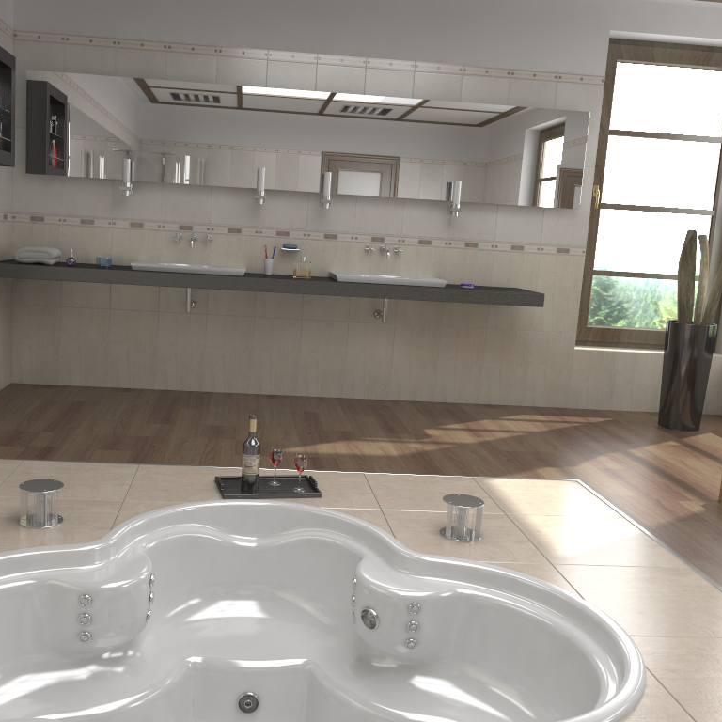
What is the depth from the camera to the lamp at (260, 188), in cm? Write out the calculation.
Edges: (260, 167), (260, 204)
True size parallel to the image plane ≈ 22.8 cm
Size in the image = 204 - 167 = 37 px
Focal length ≈ 830 px
Distance from the camera = focal length × true size / size in the image = 830 × 22.8 / 37 = 511.5 cm
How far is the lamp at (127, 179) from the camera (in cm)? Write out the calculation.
Edges: (128, 157), (126, 196)
True size parallel to the image plane ≈ 23.3 cm
Size in the image = √((128 - 126)² + (196 - 157)²) = 39 px
Distance from the camera = focal length × true size / size in the image = 830 × 23.3 / 39 = 495.9 cm
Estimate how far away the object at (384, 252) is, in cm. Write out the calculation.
Edges: (364, 250), (402, 252)
True size parallel to the image plane ≈ 23.8 cm
Size in the image = √((402 - 364)² + (252 - 250)²) = 38 px
Distance from the camera = focal length × true size / size in the image = 830 × 23.8 / 38 = 519.8 cm
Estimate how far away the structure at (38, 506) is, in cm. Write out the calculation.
Edges: (41, 479), (41, 527)
True size parallel to the image plane ≈ 17.1 cm
Size in the image = 527 - 479 = 48 px
Distance from the camera = focal length × true size / size in the image = 830 × 17.1 / 48 = 295.7 cm
